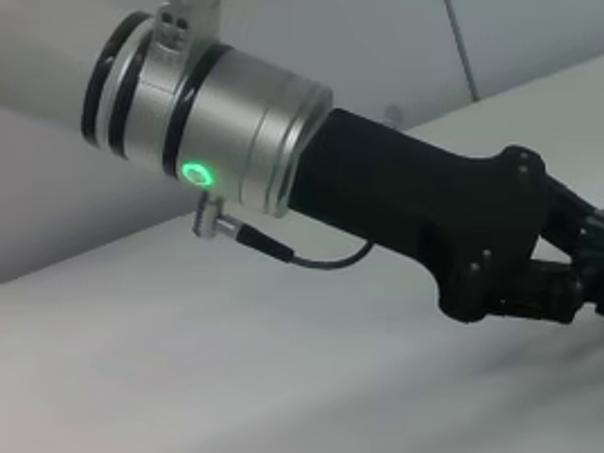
1. the depth at pixel [456, 296]? (Unit: inches) Leave out the unit.
20.5
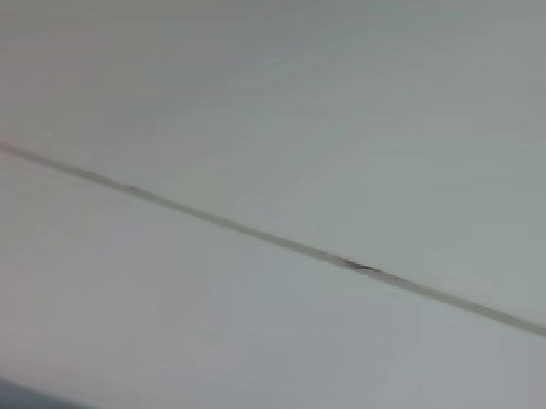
2. the depth at pixel [378, 131]? (Unit: inches) Leave out the unit.
19.2
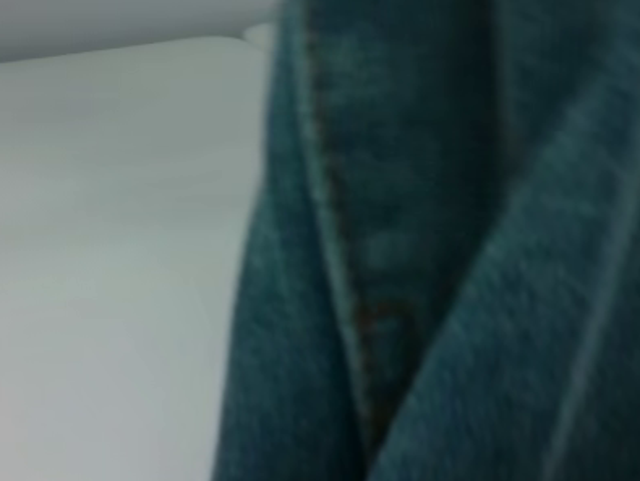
3. the depth at pixel [138, 169]? (Unit: inches) Leave out the unit.
20.4
